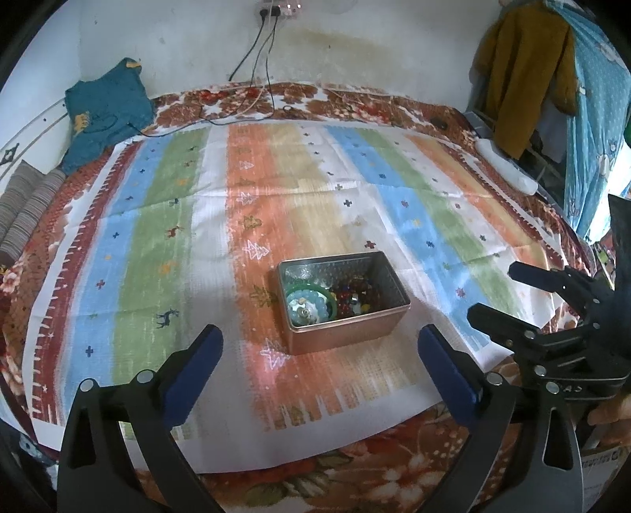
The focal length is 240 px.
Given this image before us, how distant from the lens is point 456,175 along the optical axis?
68.7cm

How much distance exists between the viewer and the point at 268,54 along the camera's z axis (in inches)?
29.19

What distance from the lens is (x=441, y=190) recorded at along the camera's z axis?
58.8cm

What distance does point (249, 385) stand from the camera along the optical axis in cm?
22.5

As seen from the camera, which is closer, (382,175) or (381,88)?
(382,175)

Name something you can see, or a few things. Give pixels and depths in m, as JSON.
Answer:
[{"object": "striped cloth", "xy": [166, 221], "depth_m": 0.360}]

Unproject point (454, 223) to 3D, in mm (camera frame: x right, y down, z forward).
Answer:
(312, -85, 498)

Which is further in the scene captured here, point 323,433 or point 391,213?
point 391,213

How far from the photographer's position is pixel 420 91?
3.231 feet

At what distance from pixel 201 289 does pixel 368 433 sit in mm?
265

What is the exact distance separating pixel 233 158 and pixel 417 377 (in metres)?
0.565

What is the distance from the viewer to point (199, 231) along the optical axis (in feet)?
1.173

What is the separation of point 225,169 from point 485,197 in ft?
2.511

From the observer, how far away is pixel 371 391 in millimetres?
238

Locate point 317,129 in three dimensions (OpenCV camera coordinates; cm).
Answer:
(-0.9, -41.8, 69.4)

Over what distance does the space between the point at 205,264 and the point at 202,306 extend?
0.068m

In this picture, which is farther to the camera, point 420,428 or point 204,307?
point 204,307

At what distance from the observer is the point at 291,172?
50.6 centimetres
